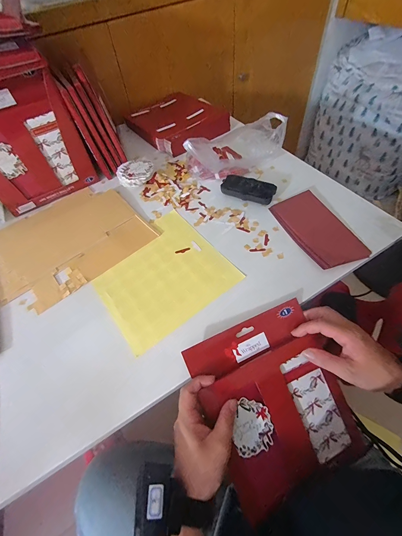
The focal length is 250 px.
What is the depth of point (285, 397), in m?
0.344
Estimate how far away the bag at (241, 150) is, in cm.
57.0
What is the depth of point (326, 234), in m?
0.466
